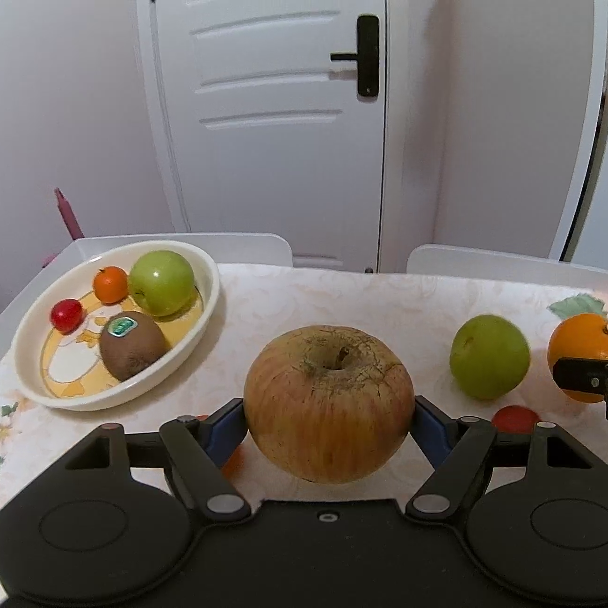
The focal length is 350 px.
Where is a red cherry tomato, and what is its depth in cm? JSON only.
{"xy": [67, 316], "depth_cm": 24.6}
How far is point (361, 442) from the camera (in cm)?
11.5
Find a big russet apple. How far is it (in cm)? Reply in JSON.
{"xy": [329, 402], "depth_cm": 11.5}
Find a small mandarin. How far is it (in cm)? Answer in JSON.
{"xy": [109, 283], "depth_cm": 27.1}
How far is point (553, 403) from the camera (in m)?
0.20
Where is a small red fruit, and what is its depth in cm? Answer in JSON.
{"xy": [515, 418], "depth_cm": 17.5}
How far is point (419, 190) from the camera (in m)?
1.08
